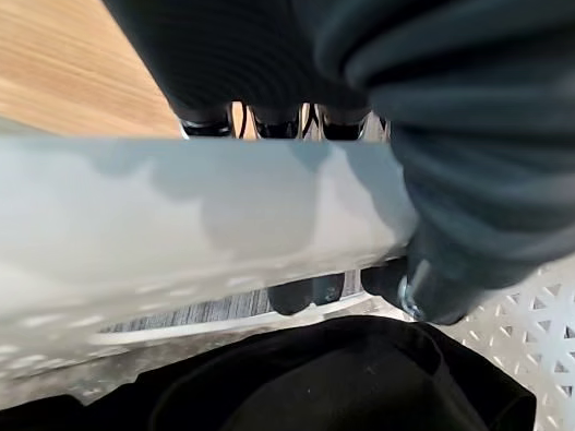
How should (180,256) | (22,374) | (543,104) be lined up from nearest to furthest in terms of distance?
(543,104)
(180,256)
(22,374)

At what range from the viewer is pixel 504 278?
64mm

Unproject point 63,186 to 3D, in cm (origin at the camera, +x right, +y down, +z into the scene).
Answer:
(-3.7, -0.5, 6.1)

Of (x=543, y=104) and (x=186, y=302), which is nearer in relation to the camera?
(x=543, y=104)

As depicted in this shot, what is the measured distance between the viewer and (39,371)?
0.322ft

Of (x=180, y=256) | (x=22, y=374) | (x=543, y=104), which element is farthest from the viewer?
(x=22, y=374)

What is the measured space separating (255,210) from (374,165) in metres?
0.03

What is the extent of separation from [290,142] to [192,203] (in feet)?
0.09

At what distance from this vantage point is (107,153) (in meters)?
0.07

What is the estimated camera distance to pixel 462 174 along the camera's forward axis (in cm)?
6.0

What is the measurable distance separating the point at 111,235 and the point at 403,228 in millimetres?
61

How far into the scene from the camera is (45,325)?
67 millimetres

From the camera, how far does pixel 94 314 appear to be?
71 mm

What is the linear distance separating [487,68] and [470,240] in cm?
3.0

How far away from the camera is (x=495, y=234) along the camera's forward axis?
0.06m

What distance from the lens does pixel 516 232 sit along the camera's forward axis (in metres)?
0.06

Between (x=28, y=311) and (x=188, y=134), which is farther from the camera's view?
(x=188, y=134)

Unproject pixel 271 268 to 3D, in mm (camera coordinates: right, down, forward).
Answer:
(-4, 12, 75)

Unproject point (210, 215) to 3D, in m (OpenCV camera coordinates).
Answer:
(-0.015, 0.000, 0.067)

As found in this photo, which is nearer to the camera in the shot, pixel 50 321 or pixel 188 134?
pixel 50 321

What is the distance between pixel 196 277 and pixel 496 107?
6.2cm

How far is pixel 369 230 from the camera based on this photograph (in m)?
0.08

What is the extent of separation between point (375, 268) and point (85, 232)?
6.8cm
